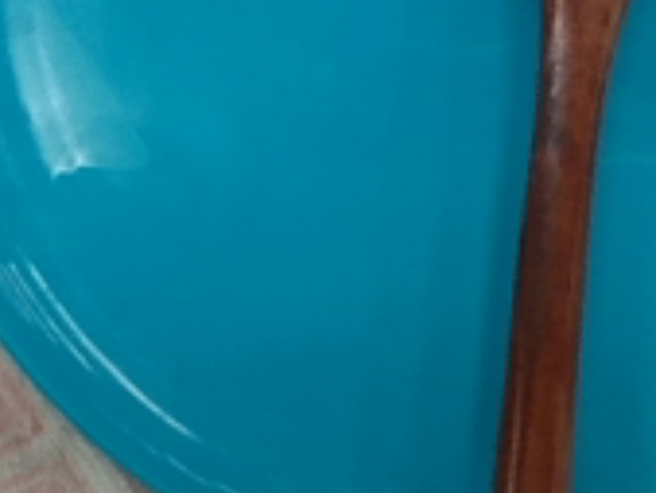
What is the Euclidean distance between the surface at (409, 141) and the surface at (207, 223)? Answer: 3.0 cm
Is the surface at (491, 219) less than 9.5 cm away from where the picture was taken? True or false? Answer: false
What's the distance to the surface at (17, 475) from the camera position? Answer: 16.5 cm
Find the distance between the surface at (537, 386) and the camera. Answer: 15.2 cm
What depth would a depth sensor at the camera report for the surface at (409, 141)? Answer: 16.2 cm
From the camera, how far is the surface at (510, 180)? Answer: 16.2 cm
